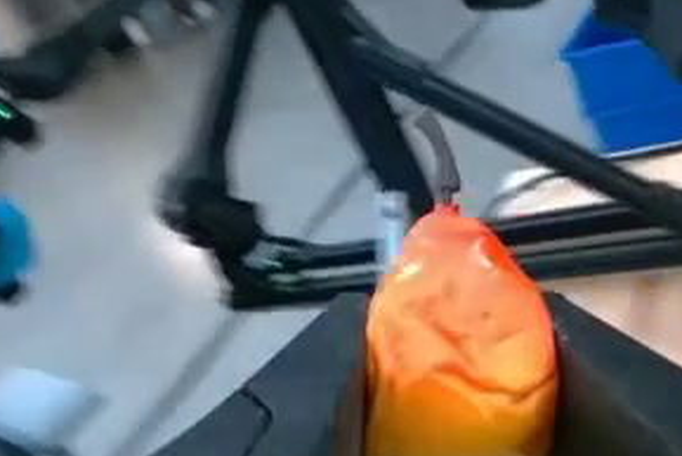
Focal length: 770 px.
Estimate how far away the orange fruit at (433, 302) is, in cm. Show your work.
True span ~ 2.2 cm
Edges: (371, 302), (543, 302)
Span in pixels = 543 - 371 = 172 px
Depth = focal length * true span / span in pixels = 770 * 2.2 / 172 = 9.8 cm
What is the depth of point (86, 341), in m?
3.227
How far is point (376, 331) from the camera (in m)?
0.093
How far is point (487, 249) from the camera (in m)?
0.103
